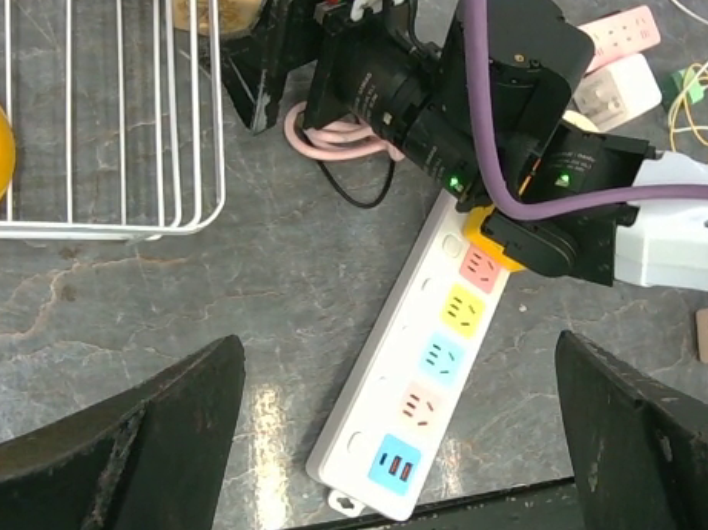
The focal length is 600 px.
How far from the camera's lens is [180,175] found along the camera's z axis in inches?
16.50

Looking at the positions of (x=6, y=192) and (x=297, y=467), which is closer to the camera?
(x=6, y=192)

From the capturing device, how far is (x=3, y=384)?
35.5cm

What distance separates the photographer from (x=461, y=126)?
1.053ft

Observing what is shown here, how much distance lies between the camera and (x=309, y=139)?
0.448 metres

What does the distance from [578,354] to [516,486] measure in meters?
0.410

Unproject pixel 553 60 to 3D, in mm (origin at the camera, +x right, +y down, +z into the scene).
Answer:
(91, -93, 268)

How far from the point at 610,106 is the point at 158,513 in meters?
0.576

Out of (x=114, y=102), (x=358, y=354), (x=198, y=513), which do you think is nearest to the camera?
(x=198, y=513)

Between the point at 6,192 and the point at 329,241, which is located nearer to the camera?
the point at 6,192

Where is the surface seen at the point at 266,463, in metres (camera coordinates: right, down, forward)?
(-0.058, 0.133, 0.407)

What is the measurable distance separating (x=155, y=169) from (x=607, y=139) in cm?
28.7

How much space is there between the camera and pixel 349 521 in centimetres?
43.1

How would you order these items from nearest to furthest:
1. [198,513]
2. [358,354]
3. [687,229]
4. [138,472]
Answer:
1. [138,472]
2. [198,513]
3. [687,229]
4. [358,354]

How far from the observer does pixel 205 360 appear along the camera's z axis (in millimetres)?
127

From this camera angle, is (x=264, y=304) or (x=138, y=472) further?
(x=264, y=304)

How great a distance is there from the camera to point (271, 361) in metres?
0.421

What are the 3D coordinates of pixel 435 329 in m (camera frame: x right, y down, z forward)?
(0.061, 0.048, 0.446)

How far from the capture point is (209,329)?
1.337 feet

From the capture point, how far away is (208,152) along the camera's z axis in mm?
430

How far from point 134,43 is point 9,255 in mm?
163

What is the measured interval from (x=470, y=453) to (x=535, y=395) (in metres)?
0.084

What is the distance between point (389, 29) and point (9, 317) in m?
0.274
